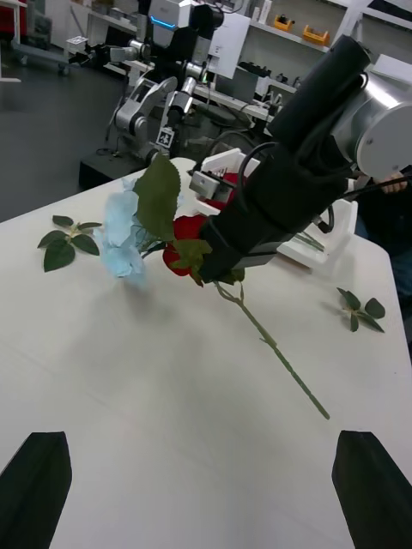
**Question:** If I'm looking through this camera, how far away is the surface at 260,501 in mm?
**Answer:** 331 mm

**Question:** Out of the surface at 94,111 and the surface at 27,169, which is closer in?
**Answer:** the surface at 27,169

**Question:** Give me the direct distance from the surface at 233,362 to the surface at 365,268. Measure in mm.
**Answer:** 553 mm

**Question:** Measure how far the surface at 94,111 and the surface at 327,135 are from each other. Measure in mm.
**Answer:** 4421 mm

